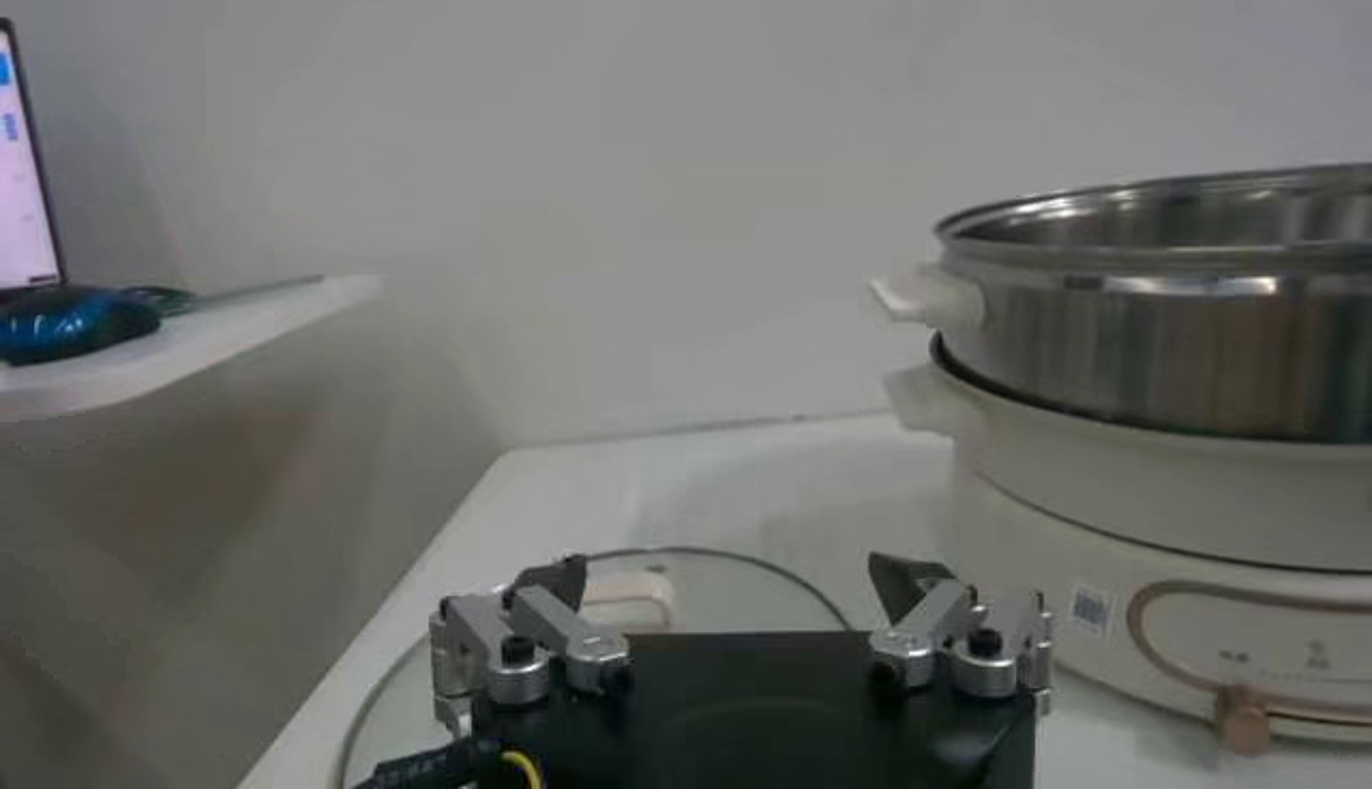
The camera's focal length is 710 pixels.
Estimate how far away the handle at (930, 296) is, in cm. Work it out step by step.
Actual size ≈ 5.4 cm
Endpoints: (875, 296), (982, 296)
Apparent size = 982 − 875 = 107 px
Distance = focal length × actual size ÷ apparent size = 710 × 5.4 ÷ 107 = 35.8 cm
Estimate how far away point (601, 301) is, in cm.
70.8
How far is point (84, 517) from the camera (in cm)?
81.6
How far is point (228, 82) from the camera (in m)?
0.66
